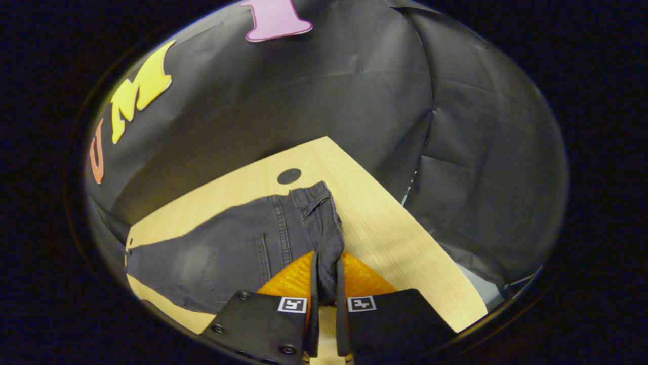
**Question:** Give me the depth of pixel (374, 97). A rough figure will do. Tell me briefly.
**Answer:** The distance from the camera to pixel (374, 97) is 39 centimetres.

**Question:** Let me know the depth of pixel (248, 177). A rough figure will do. Tell me briefly.
**Answer:** The distance from the camera to pixel (248, 177) is 37 centimetres.

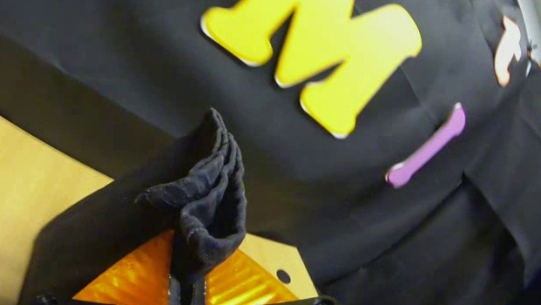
**Question:** Give me the depth of pixel (206, 39). A rough figure will do. Tell me briefly.
**Answer:** The distance from the camera to pixel (206, 39) is 34 centimetres.

**Question:** Let me know the depth of pixel (118, 271). A rough figure will do. Tell me briefly.
**Answer:** The distance from the camera to pixel (118, 271) is 9 centimetres.

